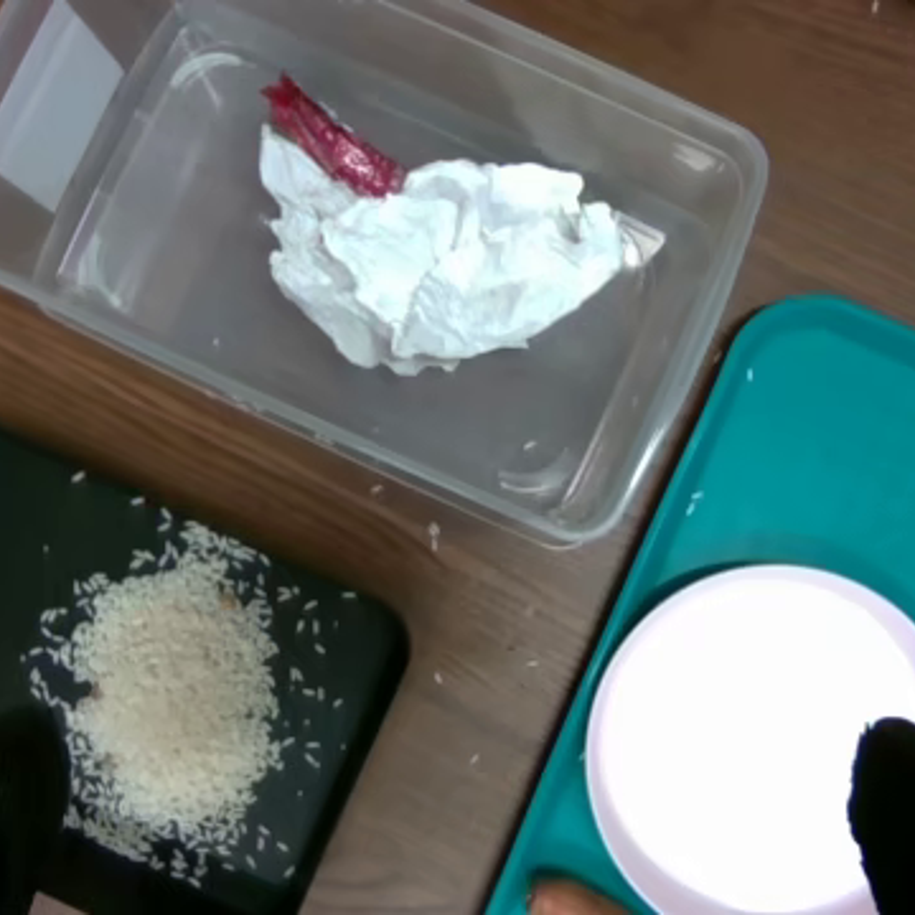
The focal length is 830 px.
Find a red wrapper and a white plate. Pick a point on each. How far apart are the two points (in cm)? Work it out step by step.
Red wrapper: pixel (354, 163), depth ≈ 39.1 cm
White plate: pixel (773, 659), depth ≈ 41.6 cm
Offset across the image ≈ 31.9 cm
Depth offset = 41.6 - 39.1 = 2.5 cm
Distance = sqrt(offset across the image^2 + depth offset^2) = sqrt(31.9^2 + 2.5^2) = 32.0 cm
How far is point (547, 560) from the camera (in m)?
0.426
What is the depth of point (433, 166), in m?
0.396
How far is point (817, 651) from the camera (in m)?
0.416
